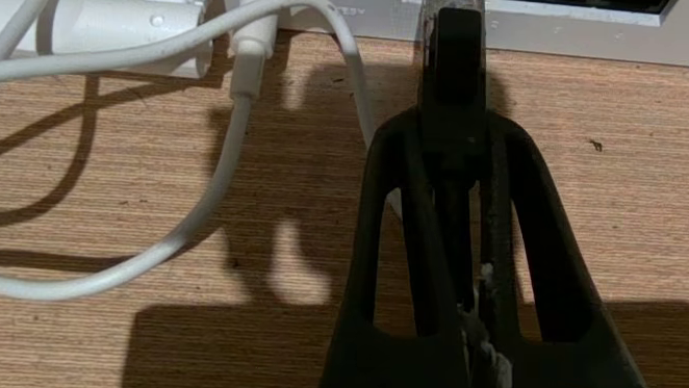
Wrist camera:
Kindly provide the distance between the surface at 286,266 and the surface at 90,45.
Around 2.2 in.
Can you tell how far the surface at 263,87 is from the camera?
Looks like 6.0 in.
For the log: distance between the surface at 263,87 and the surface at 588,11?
About 2.9 in apart.
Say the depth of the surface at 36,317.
5.3 in or so.
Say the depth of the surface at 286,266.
Its depth is about 5.4 in.
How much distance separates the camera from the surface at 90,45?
Roughly 4.9 in.
